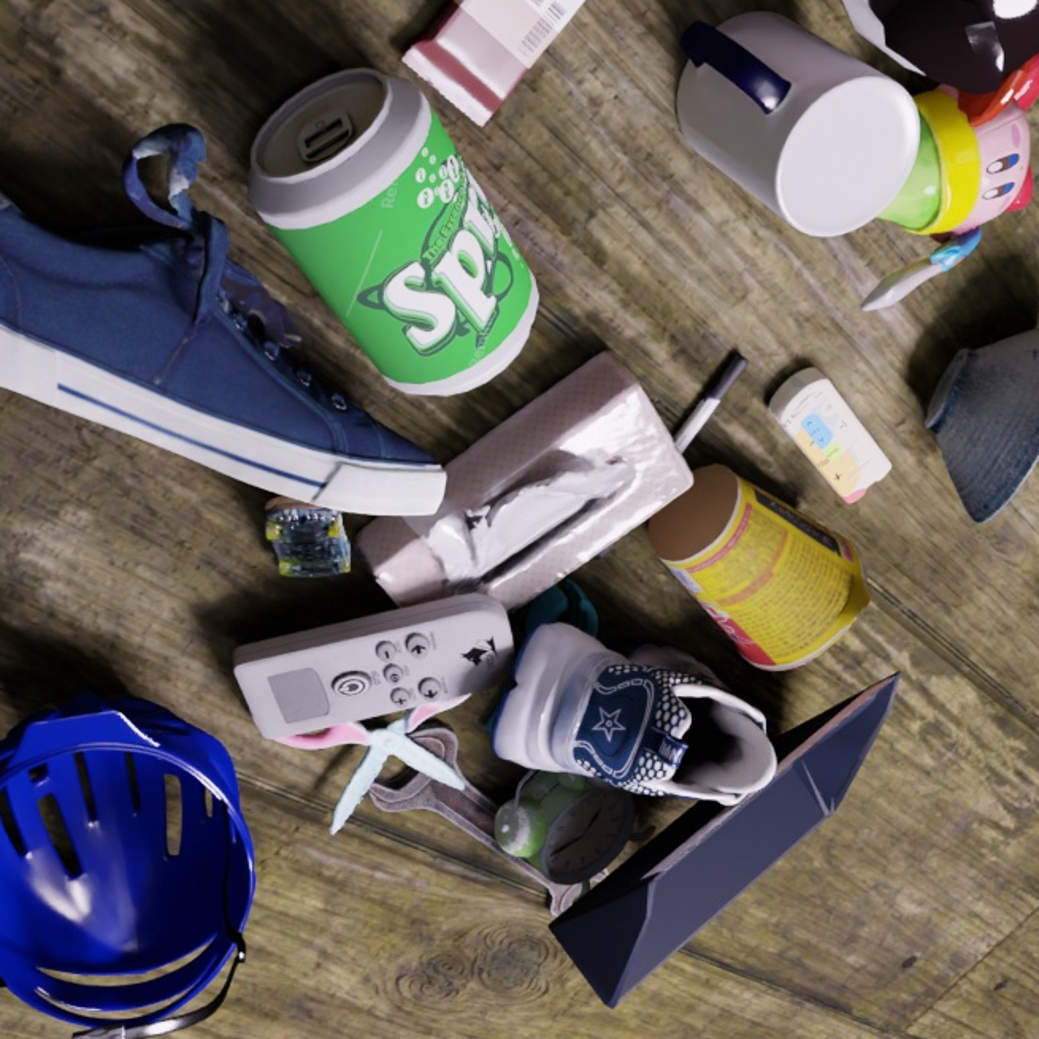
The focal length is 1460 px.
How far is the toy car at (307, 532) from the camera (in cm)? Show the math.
Edge pixels: (264, 536), (348, 536)
Physical span parallel to the image plane ≈ 4.4 cm
Apparent span = 348 − 264 = 84 px
Depth = focal length × physical span ÷ apparent span = 1460 × 4.4 ÷ 84 = 76.5 cm
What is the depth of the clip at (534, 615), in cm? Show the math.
Edge pixels: (485, 723), (598, 616)
Physical span parallel to the image plane ≈ 9.8 cm
Apparent span = √((598 − 485)² + (723 − 616)²) = 156 px
Depth = focal length × physical span ÷ apparent span = 1460 × 9.8 ÷ 156 = 91.7 cm
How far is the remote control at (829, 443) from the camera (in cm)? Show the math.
Edge pixels: (784, 380), (873, 484)
Physical span parallel to the image plane ≈ 8.6 cm
Apparent span = √((873 − 784)² + (484 − 380)²) = 137 px
Depth = focal length × physical span ÷ apparent span = 1460 × 8.6 ÷ 137 = 91.6 cm
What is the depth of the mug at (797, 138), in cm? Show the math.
Edge pixels: (680, 42), (910, 174)
Physical span parallel to the image plane ≈ 12.7 cm
Apparent span = √((910 − 680)² + (174 − 42)²) = 265 px
Depth = focal length × physical span ÷ apparent span = 1460 × 12.7 ÷ 265 = 70.0 cm
